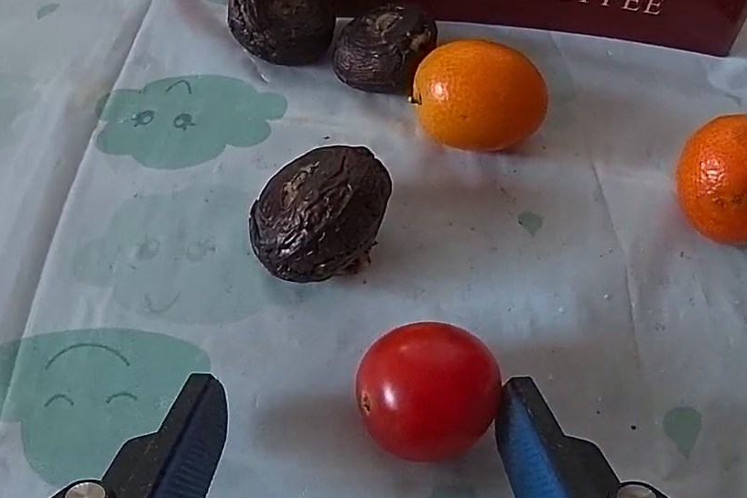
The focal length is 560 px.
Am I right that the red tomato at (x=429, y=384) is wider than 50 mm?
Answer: No.
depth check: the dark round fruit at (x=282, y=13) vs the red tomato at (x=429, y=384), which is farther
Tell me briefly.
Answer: Probably the dark round fruit.
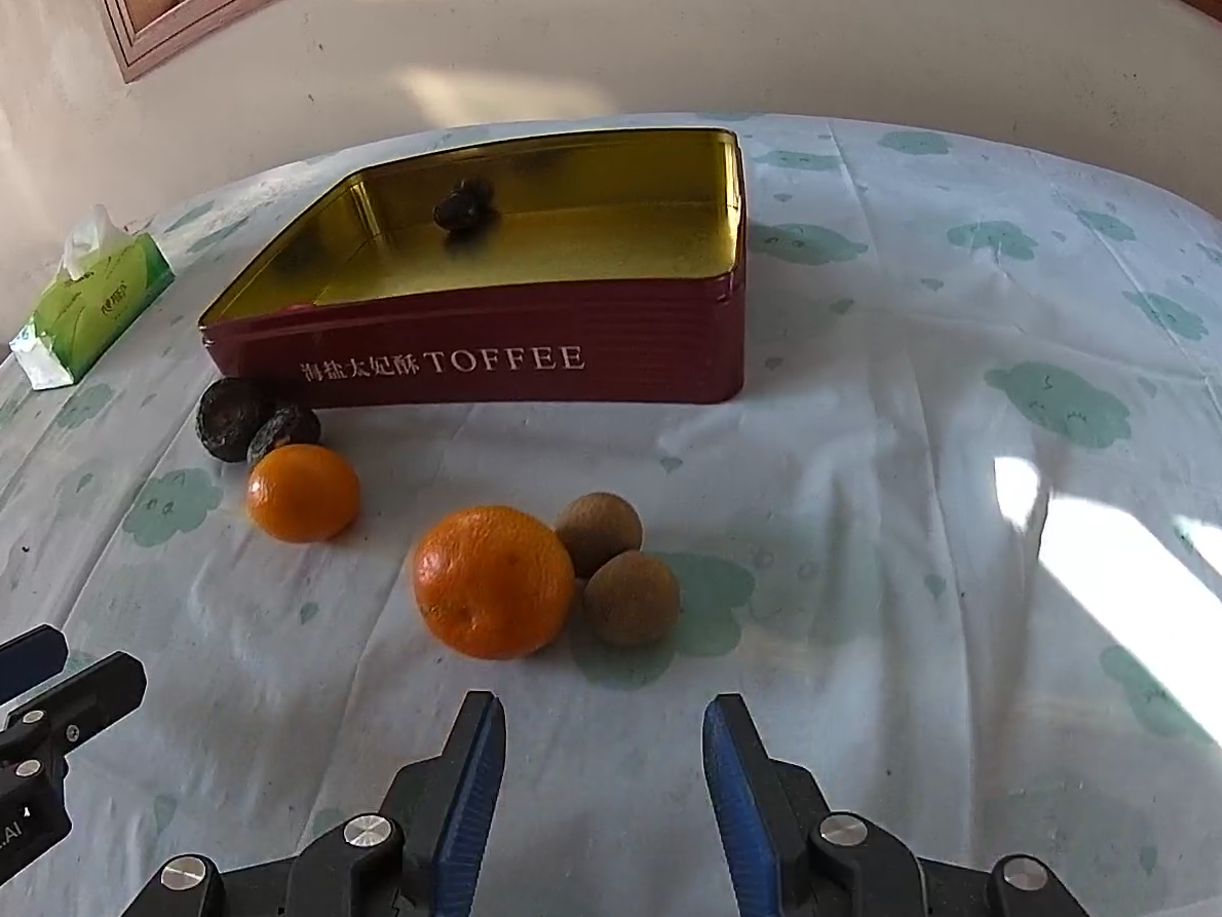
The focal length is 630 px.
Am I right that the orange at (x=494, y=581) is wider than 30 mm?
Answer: Yes.
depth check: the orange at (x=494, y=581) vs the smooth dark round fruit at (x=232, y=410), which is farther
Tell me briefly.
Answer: Probably the smooth dark round fruit.
